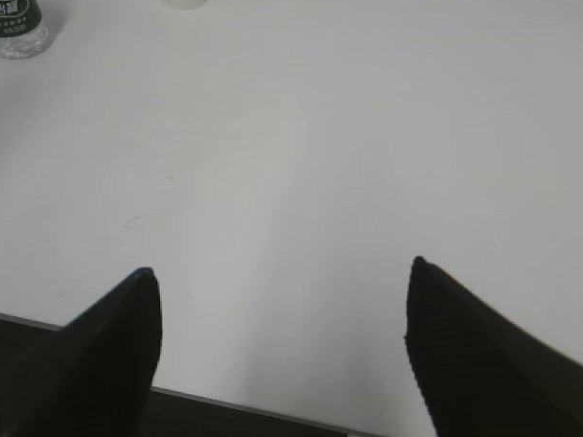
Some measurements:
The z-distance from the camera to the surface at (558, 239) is 41 cm.
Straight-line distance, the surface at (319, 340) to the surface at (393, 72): 31 cm.
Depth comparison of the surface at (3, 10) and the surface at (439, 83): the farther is the surface at (439, 83).
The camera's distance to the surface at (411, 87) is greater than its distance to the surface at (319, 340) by 15 cm.
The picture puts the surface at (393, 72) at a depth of 50 cm.
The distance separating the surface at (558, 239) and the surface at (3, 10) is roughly 53 cm.
